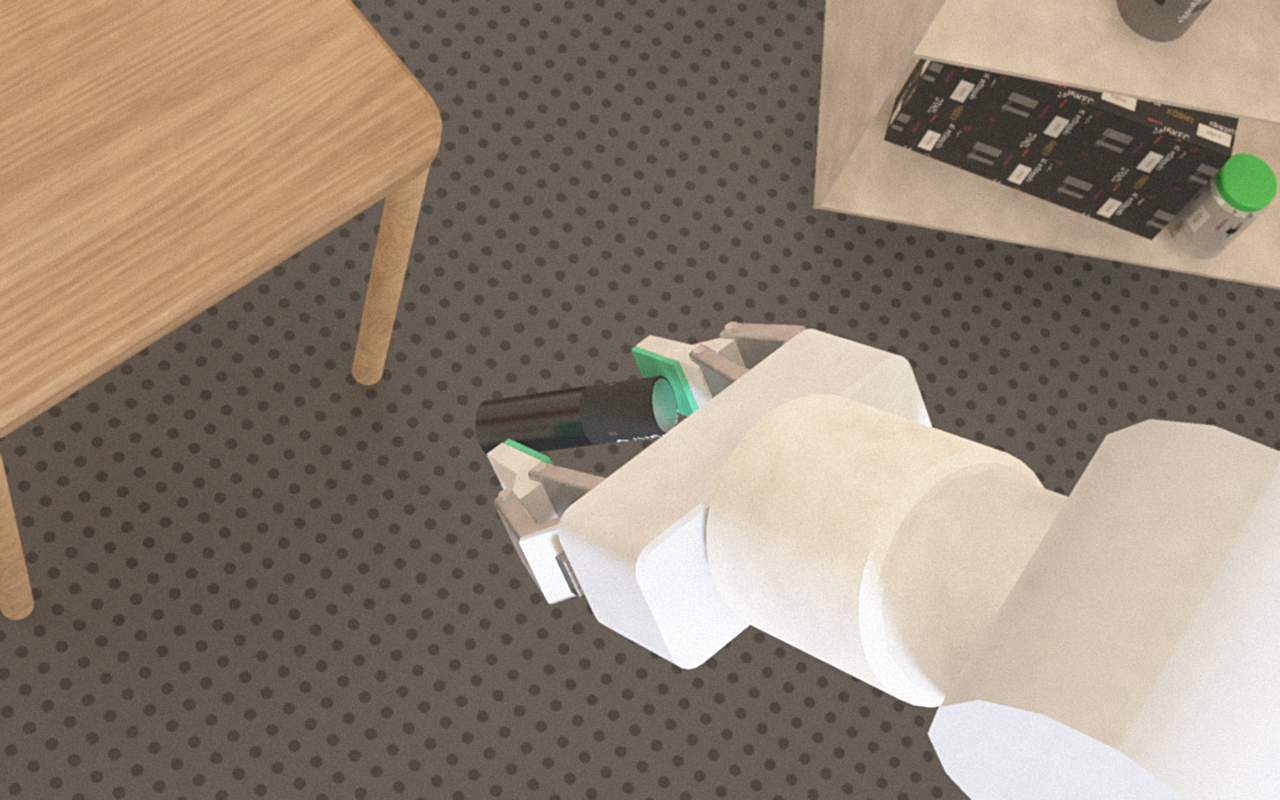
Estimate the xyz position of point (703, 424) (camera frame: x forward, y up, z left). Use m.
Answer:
(0.656, -0.008, -0.020)

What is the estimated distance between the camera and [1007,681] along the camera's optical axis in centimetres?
49.3

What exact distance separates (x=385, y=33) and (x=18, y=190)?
698mm

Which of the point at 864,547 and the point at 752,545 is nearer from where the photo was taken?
the point at 864,547

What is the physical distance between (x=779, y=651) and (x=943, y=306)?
0.410 metres

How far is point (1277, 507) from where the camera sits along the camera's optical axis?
50.3 centimetres

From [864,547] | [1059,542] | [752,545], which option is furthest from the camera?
[752,545]

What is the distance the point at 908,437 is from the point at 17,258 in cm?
101.1

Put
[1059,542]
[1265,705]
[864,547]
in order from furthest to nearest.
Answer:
[864,547]
[1059,542]
[1265,705]

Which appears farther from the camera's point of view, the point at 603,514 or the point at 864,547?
the point at 603,514

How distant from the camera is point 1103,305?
7.090ft

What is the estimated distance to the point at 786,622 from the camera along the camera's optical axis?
59.9 centimetres

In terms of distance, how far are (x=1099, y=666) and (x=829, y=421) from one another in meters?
0.143

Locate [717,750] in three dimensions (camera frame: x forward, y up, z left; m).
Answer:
(1.903, -0.317, -0.070)

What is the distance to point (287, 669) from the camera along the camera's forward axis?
185.2 cm

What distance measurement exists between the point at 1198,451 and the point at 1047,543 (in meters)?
0.044

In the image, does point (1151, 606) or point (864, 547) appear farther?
point (864, 547)

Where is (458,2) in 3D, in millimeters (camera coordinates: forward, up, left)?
(2142, 405, 185)

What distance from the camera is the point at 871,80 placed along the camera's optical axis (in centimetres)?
197.6

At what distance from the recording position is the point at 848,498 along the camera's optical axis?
1.887ft

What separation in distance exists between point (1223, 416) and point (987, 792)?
5.533ft

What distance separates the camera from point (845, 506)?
57.4 cm

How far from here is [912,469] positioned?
57.0 cm
